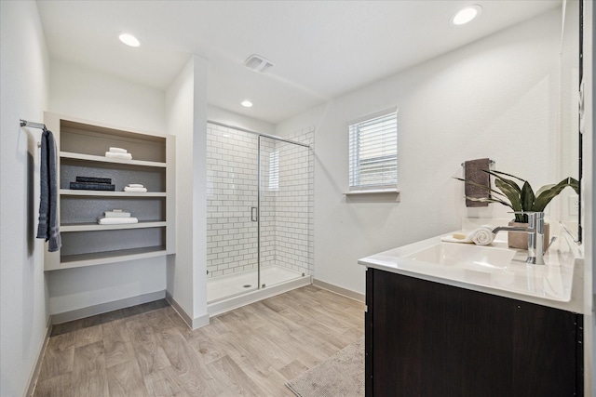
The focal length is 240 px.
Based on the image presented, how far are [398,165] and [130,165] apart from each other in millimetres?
2840

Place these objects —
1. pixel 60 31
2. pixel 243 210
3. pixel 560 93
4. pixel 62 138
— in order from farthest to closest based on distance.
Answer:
1. pixel 243 210
2. pixel 62 138
3. pixel 60 31
4. pixel 560 93

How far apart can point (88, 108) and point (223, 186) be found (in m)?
1.61

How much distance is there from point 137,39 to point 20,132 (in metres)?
1.24

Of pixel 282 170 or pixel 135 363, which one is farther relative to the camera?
pixel 282 170

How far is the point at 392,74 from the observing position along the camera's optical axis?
2.62 m

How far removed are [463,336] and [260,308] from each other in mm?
2242

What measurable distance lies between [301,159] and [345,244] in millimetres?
1388

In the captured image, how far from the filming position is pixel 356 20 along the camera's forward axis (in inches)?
73.5

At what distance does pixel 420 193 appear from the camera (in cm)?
238

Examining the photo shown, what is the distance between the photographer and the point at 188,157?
236cm

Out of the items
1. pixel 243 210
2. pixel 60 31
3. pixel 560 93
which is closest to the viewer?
pixel 560 93

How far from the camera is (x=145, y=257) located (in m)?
2.53

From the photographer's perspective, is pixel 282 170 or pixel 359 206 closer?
pixel 359 206

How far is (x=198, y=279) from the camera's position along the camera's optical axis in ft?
7.61

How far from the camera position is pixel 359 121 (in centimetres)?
293

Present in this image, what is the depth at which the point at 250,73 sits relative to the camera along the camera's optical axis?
266cm

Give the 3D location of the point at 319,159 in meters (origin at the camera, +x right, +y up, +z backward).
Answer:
(0.30, 0.54, -3.39)

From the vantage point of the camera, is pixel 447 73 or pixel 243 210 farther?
pixel 243 210

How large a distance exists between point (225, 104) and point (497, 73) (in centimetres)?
305

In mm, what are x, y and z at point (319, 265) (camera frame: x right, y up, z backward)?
(304, -930, -3387)

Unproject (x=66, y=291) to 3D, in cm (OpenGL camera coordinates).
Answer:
(-228, -92, -241)

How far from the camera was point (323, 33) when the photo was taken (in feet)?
6.58
